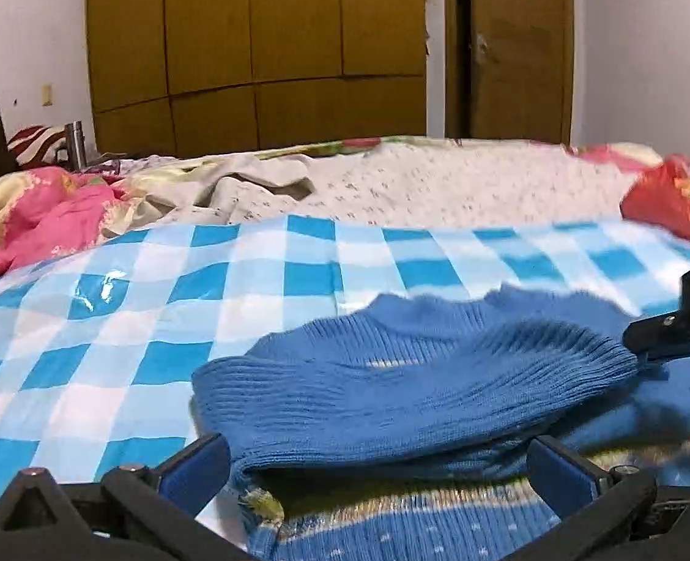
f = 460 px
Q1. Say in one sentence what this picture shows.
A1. A blue knitted sweater lies partly folded on a blue and white checked sheet, with gripper jaws in front of it.

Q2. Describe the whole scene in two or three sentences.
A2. A ribbed blue garment is bunched up on a shiny blue and white checked cover, with dark gripper parts along the bottom and right edges. Behind it are pale floral bedding and a pink cloth. Brown wooden panels and a wooden door stand at the back of the room.

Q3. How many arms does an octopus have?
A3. An octopus has eight arms.

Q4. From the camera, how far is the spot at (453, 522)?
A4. 0.178 meters.

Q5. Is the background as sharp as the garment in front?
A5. No, it's a bit softer.

